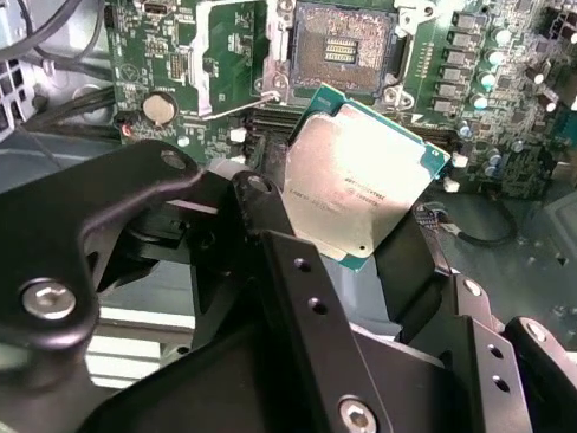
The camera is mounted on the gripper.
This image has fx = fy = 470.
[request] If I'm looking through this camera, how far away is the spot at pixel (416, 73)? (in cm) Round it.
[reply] 29cm
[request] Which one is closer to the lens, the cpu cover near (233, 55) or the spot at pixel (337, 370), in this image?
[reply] the spot at pixel (337, 370)
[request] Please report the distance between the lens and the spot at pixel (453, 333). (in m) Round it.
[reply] 0.10m
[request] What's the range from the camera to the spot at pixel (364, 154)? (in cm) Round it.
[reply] 14cm
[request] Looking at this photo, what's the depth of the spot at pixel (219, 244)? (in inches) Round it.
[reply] 4in
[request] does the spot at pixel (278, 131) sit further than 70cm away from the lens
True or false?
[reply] false
